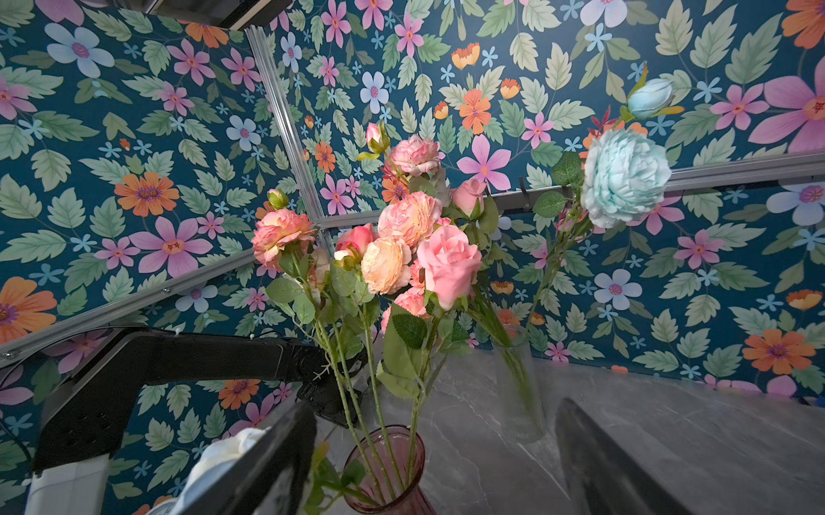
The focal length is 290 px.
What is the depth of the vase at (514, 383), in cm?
51.6
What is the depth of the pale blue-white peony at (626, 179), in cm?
22.9
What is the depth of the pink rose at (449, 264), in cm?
23.4
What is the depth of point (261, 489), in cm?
7.7
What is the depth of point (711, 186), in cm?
48.8
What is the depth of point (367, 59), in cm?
69.3
